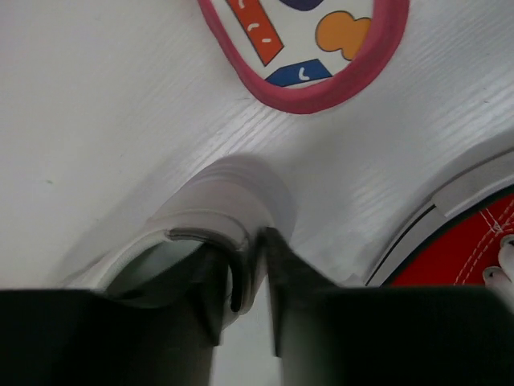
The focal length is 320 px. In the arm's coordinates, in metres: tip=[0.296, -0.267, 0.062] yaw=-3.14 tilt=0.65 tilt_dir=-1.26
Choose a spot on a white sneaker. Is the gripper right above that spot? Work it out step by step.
White sneaker: at (229, 197)
Spot straight below the gripper: (246, 231)
Offset right in the picture ≈ -0.010 m
Offset up in the picture ≈ 0.015 m
Picture right, in the arm's axes = (cos(yaw), sin(yaw)) = (cos(-3.14), sin(-3.14)) = (-1.000, -0.002)
Picture up, in the arm's axes = (-sin(yaw), cos(yaw)) = (0.002, -1.000)
Move = offset right * picture right + offset up * picture up = -0.010 * (-1.000, -0.002) + 0.015 * (0.002, -1.000) = (0.010, -0.015) m
Goal = tip + move = (0.296, -0.267) + (0.010, -0.015) = (0.306, -0.282) m
Distance to move = sqrt(0.010^2 + (-0.015)^2) = 0.018 m
Lined up (within 0.02 m)? 0.018 < 0.02, so yes
